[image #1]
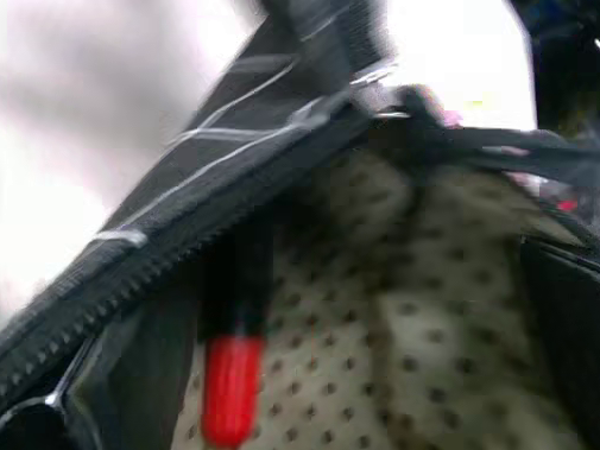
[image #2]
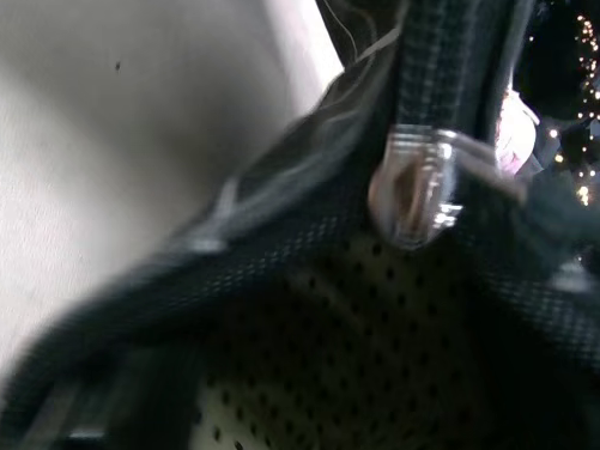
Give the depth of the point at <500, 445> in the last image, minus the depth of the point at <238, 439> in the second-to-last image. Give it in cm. -2.4
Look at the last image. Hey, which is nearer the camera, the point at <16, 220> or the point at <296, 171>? point at <296, 171>
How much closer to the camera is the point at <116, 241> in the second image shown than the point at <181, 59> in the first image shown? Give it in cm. 8.1
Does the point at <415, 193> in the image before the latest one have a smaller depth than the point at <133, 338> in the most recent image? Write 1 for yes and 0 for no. 0
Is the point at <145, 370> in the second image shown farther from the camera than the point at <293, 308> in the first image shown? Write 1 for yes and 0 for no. 0
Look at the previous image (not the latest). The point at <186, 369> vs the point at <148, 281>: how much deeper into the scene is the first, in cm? 3.3
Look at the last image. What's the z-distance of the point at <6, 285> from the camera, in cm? 9.5
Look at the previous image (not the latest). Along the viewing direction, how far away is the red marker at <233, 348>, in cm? 10.1
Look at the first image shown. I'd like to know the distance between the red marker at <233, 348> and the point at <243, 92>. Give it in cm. 5.3
